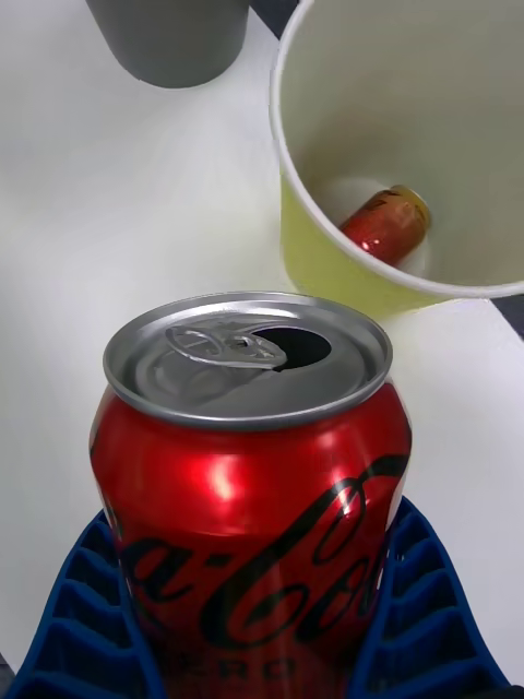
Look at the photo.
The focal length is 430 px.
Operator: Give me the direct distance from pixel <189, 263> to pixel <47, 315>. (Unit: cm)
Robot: 15.2
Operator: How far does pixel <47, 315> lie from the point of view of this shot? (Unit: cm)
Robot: 43.1
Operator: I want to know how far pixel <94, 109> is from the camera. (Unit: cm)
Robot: 46.0
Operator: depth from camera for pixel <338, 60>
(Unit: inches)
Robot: 11.1
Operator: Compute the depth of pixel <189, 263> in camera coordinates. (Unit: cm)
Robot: 44.5
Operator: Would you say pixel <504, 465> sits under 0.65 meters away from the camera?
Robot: yes
